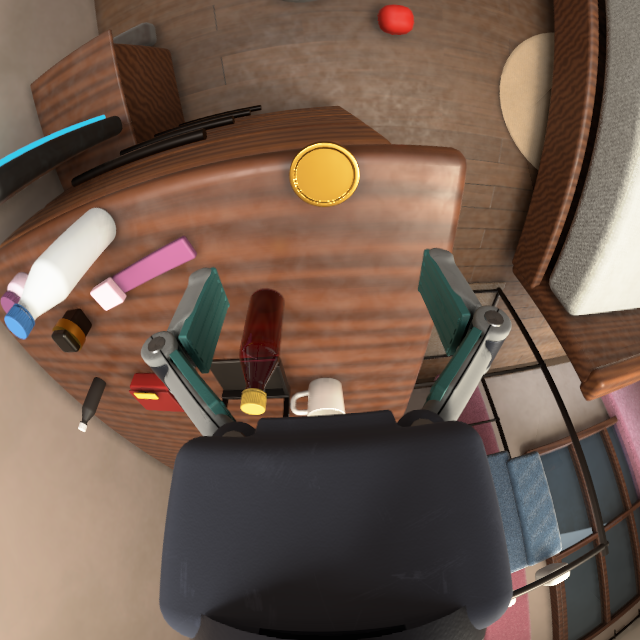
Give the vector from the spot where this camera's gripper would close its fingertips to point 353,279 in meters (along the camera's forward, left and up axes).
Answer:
(0.271, -0.047, 0.037)

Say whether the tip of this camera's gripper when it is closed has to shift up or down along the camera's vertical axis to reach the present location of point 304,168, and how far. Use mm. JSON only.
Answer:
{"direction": "up", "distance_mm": 140}

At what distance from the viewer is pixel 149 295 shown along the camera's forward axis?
1.352 ft

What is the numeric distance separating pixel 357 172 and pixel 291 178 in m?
0.071

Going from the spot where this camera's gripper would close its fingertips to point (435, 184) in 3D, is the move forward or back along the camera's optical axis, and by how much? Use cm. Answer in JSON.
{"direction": "forward", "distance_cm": 16.7}

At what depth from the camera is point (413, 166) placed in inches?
11.29

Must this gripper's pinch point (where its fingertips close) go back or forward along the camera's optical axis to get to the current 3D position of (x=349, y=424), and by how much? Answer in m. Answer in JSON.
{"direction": "back", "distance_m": 0.073}

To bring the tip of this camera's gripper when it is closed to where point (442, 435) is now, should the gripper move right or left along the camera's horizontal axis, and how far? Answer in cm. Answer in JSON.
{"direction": "right", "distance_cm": 2.5}

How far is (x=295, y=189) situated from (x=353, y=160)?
2.78 inches

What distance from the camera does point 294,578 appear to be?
3.5 cm

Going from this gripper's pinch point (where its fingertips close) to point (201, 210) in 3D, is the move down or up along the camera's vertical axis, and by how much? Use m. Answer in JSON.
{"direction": "up", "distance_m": 0.114}

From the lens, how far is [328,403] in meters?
0.534

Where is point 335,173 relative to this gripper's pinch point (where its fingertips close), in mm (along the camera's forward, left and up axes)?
(148, -16, 136)

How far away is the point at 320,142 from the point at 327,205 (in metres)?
0.074

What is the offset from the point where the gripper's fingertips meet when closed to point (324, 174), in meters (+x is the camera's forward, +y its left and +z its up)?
(0.149, -0.004, 0.135)

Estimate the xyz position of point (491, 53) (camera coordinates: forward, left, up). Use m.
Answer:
(0.699, -0.736, 1.143)

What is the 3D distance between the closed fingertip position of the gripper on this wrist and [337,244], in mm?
243

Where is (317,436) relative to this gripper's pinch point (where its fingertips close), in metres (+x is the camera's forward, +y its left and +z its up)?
(-0.077, 0.001, -0.046)

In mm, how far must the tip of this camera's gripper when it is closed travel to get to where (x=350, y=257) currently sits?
255

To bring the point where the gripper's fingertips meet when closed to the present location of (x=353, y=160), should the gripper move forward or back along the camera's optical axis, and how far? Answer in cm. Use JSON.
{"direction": "forward", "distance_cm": 13.6}
